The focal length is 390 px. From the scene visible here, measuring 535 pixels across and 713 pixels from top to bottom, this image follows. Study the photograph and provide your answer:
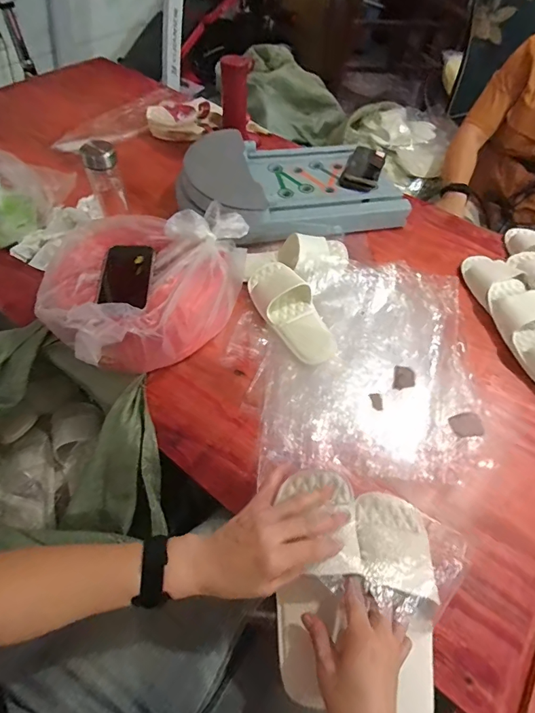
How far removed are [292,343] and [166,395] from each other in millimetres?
242

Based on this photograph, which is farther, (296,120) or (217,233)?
(296,120)

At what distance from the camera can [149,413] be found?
0.625 metres

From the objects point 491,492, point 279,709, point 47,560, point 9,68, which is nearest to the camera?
point 47,560

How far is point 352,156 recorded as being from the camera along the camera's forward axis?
974mm

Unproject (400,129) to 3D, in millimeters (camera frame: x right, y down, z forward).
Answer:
(405, -689, 1193)

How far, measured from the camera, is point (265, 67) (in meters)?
1.619

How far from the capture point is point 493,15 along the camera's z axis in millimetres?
1119

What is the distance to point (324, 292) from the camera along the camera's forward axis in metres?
0.785

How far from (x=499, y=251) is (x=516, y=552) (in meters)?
0.657

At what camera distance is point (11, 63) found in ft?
5.059

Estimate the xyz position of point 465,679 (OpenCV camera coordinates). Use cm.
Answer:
(23.1, 37.7, 45.9)

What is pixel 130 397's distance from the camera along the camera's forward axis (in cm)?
63.9

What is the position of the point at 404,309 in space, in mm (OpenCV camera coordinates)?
(267, -90, 763)

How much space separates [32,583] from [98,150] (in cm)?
69.8

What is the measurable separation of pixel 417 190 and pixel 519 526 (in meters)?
0.932

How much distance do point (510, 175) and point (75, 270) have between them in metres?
1.133

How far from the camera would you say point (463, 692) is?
45.1 cm

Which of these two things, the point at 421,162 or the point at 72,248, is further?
the point at 421,162

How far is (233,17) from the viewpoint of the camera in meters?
1.926

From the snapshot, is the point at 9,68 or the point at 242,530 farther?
the point at 9,68

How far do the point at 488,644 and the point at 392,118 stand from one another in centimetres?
129.8

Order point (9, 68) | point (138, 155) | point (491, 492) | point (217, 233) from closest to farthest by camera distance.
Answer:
1. point (491, 492)
2. point (217, 233)
3. point (138, 155)
4. point (9, 68)
